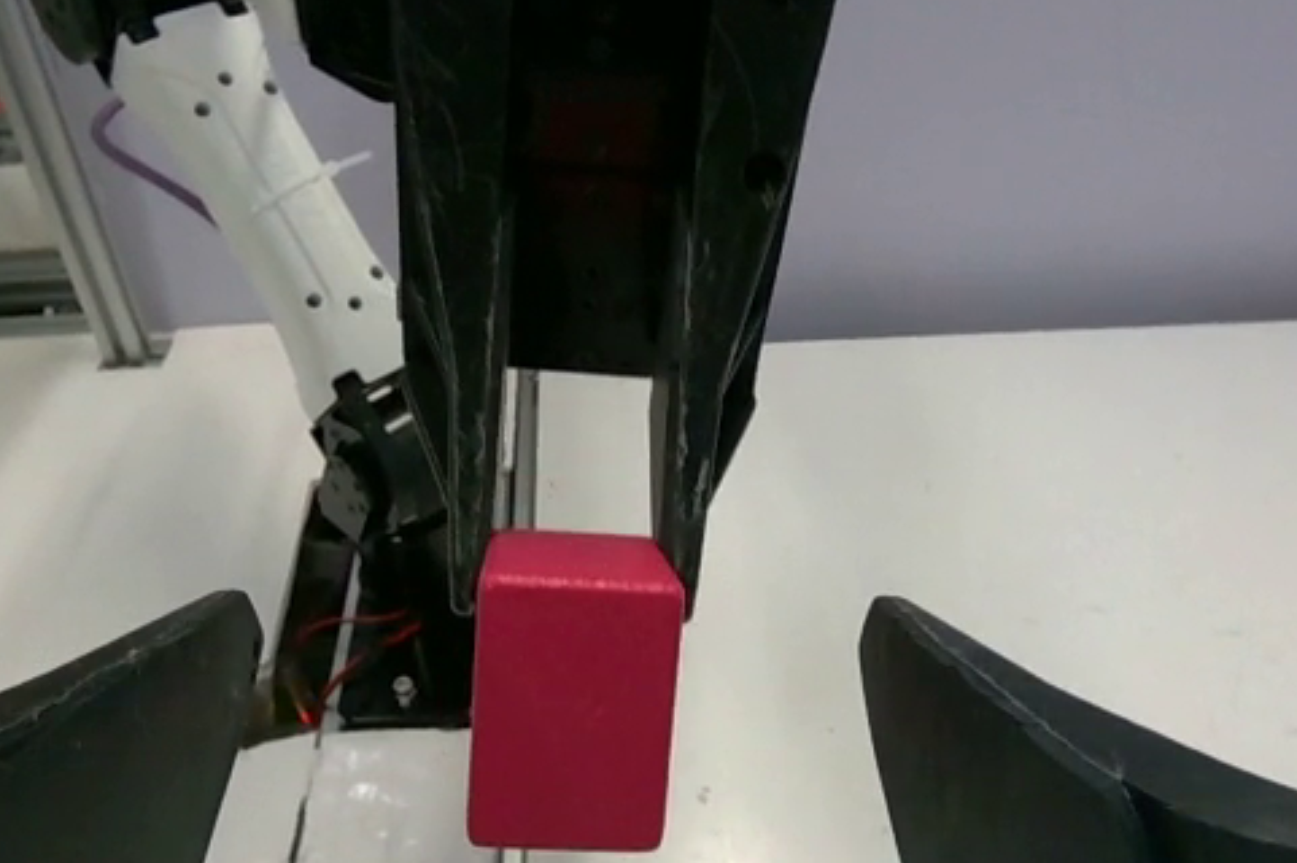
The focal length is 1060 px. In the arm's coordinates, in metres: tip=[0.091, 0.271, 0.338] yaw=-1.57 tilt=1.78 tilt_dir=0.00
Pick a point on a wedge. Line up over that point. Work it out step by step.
Wedge: pixel (47, 842)
Going straight down, the gripper lands at: (556, 661)
Offset right in the picture ≈ -0.042 m
Offset up in the picture ≈ -0.052 m
Picture right, in the arm's axes = (cos(yaw), sin(yaw)) = (cos(-1.57), sin(-1.57)) = (0.001, -1.000)
Picture up, in the arm's axes = (-sin(yaw), cos(yaw)) = (1.000, 0.001)
Move = offset right × picture right + offset up × picture up = -0.042 × (0.001, -1.000) + (-0.052) × (1.000, 0.001) = (-0.052, 0.042) m
New position = tip + move = (0.091, 0.271) + (-0.052, 0.042) = (0.039, 0.313) m
Distance to move = √((-0.052)² + 0.042²) = 0.067 m
Lined up already (within 0.02 m)? 0.067 ≥ 0.02, so no
